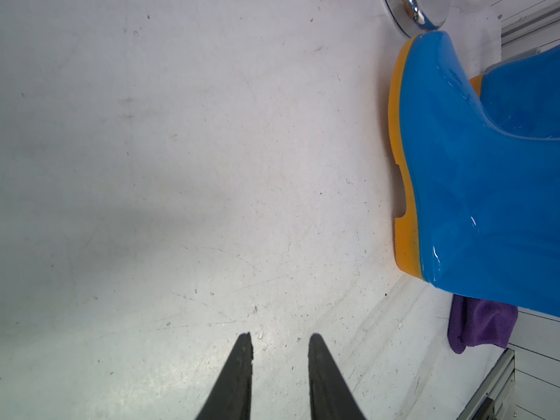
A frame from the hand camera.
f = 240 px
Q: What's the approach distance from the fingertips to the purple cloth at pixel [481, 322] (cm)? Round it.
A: about 17 centimetres
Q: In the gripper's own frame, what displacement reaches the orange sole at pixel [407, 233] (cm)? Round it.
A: right: 14 centimetres, then down: 4 centimetres, then forward: 15 centimetres
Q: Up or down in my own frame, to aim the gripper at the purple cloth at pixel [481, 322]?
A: down
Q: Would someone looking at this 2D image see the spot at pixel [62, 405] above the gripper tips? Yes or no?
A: no
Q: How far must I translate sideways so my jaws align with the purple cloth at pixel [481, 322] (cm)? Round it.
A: right: 31 centimetres
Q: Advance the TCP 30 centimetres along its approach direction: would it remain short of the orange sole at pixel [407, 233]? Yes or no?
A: no
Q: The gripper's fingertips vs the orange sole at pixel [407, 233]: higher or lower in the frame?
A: lower
